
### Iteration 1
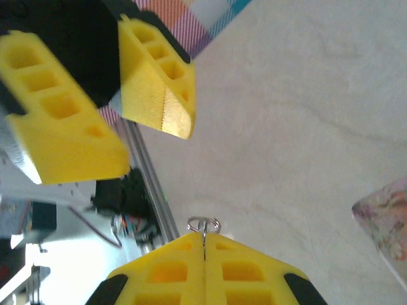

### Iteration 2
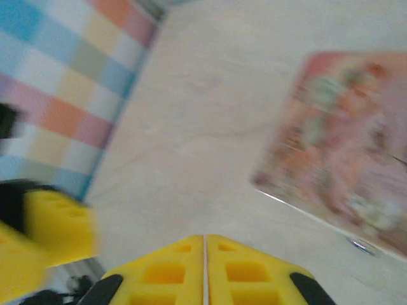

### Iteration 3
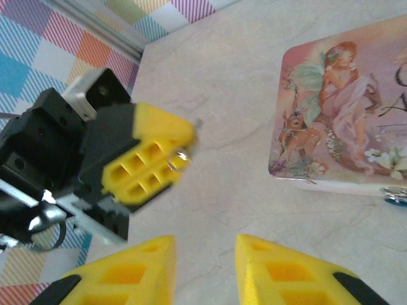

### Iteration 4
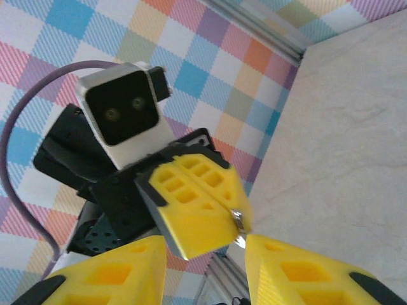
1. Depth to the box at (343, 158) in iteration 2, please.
9.4 inches
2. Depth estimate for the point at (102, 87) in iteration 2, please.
28.8 inches
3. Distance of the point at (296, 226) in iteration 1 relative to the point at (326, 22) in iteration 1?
15.2 inches
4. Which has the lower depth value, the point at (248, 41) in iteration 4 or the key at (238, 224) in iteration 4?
the key at (238, 224) in iteration 4
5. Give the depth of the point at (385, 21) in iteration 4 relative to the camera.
22.4 inches
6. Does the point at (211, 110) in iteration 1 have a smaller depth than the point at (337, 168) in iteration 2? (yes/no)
no
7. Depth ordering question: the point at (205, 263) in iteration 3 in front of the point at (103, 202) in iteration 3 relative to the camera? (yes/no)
no
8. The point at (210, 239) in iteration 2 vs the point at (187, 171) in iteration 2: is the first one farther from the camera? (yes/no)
no
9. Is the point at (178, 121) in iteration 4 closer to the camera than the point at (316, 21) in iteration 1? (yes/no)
no
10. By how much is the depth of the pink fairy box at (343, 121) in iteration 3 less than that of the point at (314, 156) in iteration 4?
13.5 inches
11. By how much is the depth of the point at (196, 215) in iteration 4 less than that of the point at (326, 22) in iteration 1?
14.0 inches
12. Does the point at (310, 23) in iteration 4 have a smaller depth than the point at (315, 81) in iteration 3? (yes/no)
no
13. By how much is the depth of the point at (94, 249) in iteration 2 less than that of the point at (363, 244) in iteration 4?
10.6 inches
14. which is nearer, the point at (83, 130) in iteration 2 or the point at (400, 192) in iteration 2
the point at (400, 192) in iteration 2
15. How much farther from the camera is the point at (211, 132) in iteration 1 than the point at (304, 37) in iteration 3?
5.3 inches
